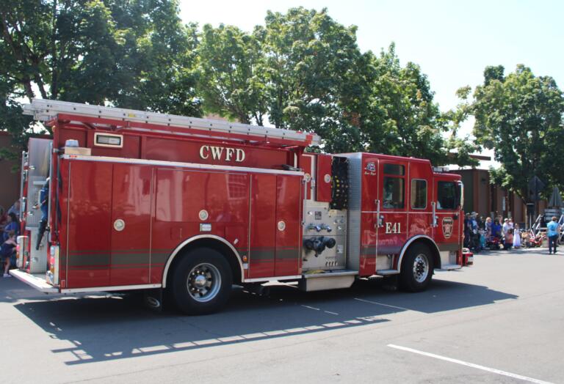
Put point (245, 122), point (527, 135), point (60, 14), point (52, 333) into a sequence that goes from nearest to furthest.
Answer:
point (52, 333) < point (60, 14) < point (245, 122) < point (527, 135)

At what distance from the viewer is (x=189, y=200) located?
332 inches

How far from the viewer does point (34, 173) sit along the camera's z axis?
8750 mm

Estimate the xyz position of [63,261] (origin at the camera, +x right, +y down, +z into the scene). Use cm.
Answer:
(-309, 98, 736)

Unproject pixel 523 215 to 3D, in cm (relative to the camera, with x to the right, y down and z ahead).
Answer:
(1902, 182, 4084)

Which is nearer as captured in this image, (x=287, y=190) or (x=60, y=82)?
(x=287, y=190)

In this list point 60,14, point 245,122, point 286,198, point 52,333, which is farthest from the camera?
point 245,122

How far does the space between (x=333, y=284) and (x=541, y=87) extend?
85.7ft

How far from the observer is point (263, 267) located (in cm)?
923

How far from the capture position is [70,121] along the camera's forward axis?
7645 millimetres

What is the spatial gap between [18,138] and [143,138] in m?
8.22

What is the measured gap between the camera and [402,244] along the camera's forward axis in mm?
11375

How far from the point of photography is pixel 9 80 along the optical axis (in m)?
15.0

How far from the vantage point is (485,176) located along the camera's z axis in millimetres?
35344

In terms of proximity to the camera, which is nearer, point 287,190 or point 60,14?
point 287,190

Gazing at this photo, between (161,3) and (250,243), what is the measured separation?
11.4 m

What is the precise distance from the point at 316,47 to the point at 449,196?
33.3ft

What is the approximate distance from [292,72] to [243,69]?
2.21m

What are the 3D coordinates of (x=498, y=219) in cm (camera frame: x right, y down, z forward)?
(1093, 139, 2627)

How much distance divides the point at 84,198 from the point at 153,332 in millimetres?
2184

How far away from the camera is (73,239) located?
293 inches

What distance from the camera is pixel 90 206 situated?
7.60 m

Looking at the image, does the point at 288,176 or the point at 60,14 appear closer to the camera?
the point at 288,176
